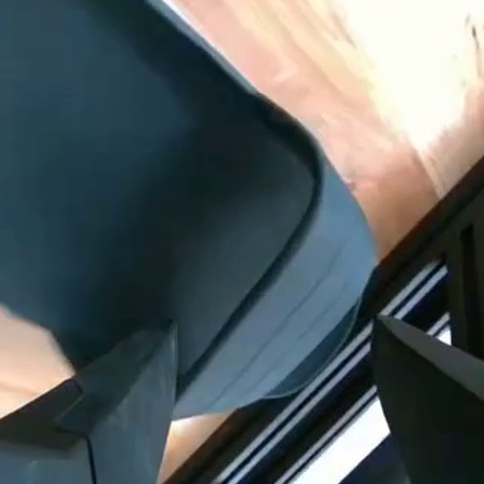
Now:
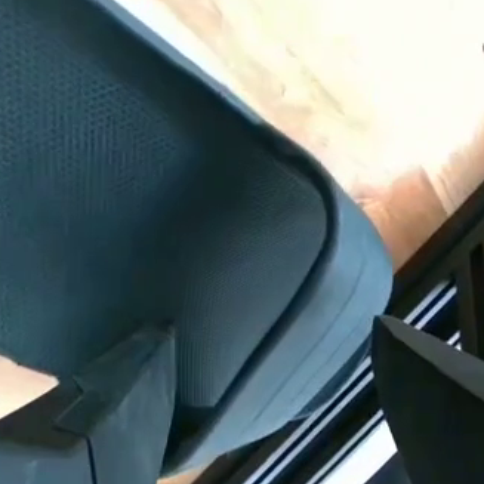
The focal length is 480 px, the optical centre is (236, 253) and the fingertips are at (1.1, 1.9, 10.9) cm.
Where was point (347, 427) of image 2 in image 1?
[336, 406]
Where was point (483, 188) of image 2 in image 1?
[473, 171]
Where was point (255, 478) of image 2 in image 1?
[248, 453]
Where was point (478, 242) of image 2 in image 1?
[468, 222]
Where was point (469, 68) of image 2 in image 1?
[457, 50]
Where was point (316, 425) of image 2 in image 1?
[305, 404]
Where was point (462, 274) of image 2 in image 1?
[453, 254]
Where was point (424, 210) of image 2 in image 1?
[416, 191]
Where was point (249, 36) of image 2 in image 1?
[247, 16]
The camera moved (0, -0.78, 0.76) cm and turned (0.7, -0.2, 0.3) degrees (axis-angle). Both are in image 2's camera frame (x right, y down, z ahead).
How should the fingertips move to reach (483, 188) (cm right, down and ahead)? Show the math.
Match in image 1: (473, 171)
Lens distortion: small, but the shift is too small to rely on once the turn is undone
Depth by eye ≈ 24.0 cm
Right of the camera = (x - centre x) · depth / focal length = (483 - 236) · 24.0 / 480 = 12.3 cm
Down from the camera = (y - centre y) · depth / focal length = (188 - 253) · 24.0 / 480 = -3.2 cm
Offset = (right, down, depth) - fingertips = (12.3, -3.2, 24.0) - (1.1, 1.9, 10.9) = (11.2, -5.1, 13.1) cm
Would the fingertips close on that exact spot? no
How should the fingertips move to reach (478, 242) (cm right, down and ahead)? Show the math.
Match in image 1: (468, 222)
Lens distortion: small
Corrected for the turn = (468, 222) rotated by (-0.7, 0.2, -0.3) degrees = (470, 227)
Shift in y = 227 - 242 = -15 px
Pixels from centre = 227 - 253 = -26 px
Depth = (focal length · move down - pixels from centre · move ahead) / shift = (480 · (-0.78) - (-26) · 0.76) / (-15) = (-374.4 - (-19.76)) / (-15) = -354.64 / (-15) = 23.6 cm
Right of the camera = (x - centre x) · depth / focal length = (478 - 236) · 23.6 / 480 = 11.9 cm
Down from the camera = (y - centre y) · depth / focal length = (242 - 253) · 23.6 / 480 = -0.5 cm
Offset = (right, down, depth) - fingertips = (11.9, -0.5, 23.6) - (1.1, 1.9, 10.9) = (10.8, -2.4, 12.7) cm
Would the fingertips close on that exact spot? no
